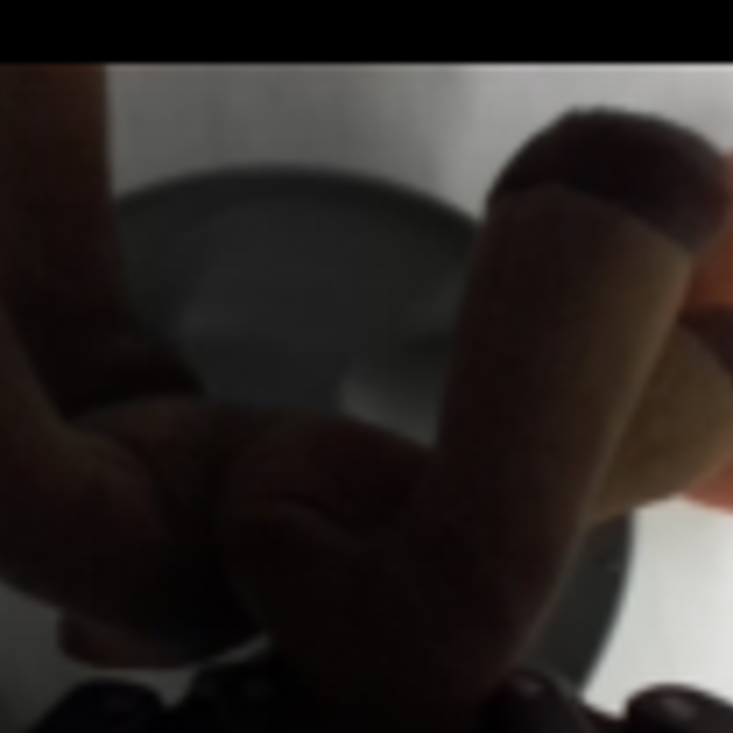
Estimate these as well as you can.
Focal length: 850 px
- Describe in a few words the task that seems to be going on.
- handling a soft toy near a dish
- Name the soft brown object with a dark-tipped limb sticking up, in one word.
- toy
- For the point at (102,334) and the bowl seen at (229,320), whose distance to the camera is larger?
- The bowl seen at (229,320).
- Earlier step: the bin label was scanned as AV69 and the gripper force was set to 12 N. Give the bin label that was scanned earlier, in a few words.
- AV69
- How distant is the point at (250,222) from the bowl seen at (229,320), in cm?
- ~2.2 centimeters.
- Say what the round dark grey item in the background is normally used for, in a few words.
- holding food or small items
